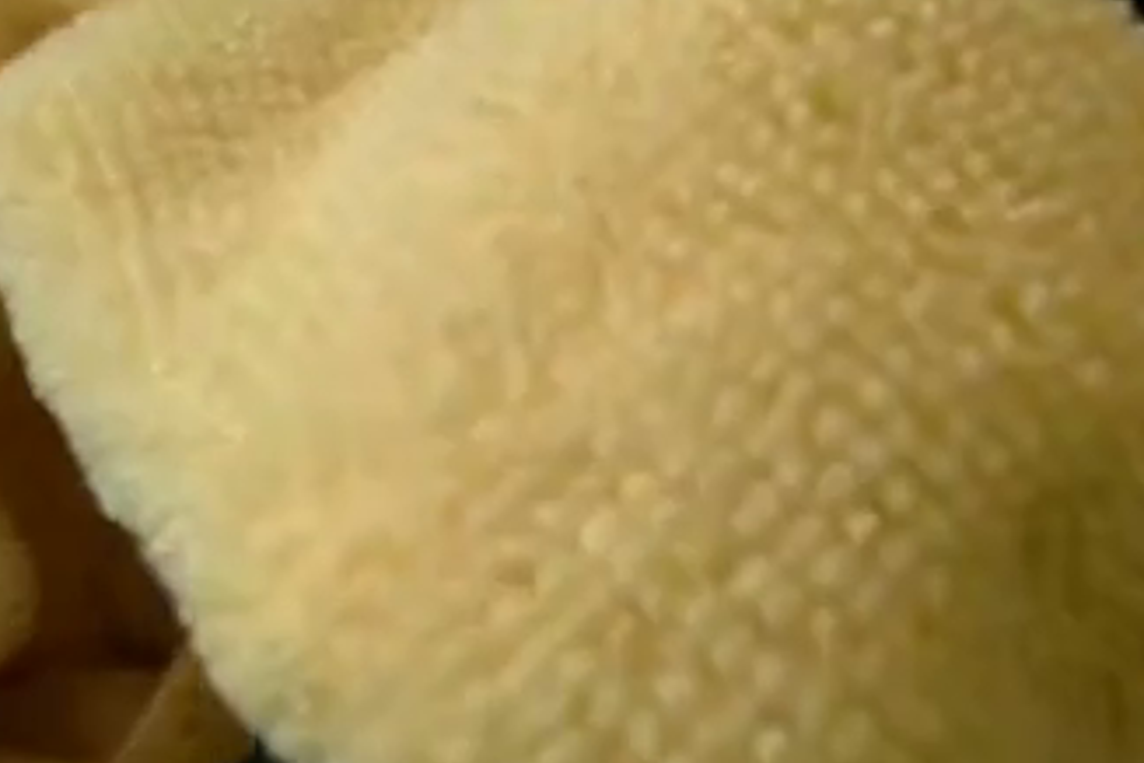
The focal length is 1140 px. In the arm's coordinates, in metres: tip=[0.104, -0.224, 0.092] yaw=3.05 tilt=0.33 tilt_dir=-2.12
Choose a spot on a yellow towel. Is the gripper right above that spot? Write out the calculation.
Yellow towel: pixel (697, 344)
Spot straight below the gripper: (634, 476)
Gap right in the picture ≈ -0.015 m, after correcting for the viewing angle (in raw pixels, the point is right of the landing spot)
Gap up in the picture ≈ 0.026 m
Picture right, in the arm's axes = (cos(yaw), sin(yaw)) = (cos(3.05), sin(3.05)) = (-0.996, 0.091)
Picture up, in the arm's axes = (-sin(yaw), cos(yaw)) = (-0.091, -0.996)
Move = gap right × picture right + gap up × picture up = -0.015 × (-0.996, 0.091) + 0.026 × (-0.091, -0.996) = (0.013, -0.027) m
Goal = tip + move = (0.104, -0.224) + (0.013, -0.027) = (0.117, -0.251) m
Distance to move = √(0.013² + (-0.027)²) = 0.030 m
Lined up (within 0.02 m)? 0.030 ≥ 0.02, so no
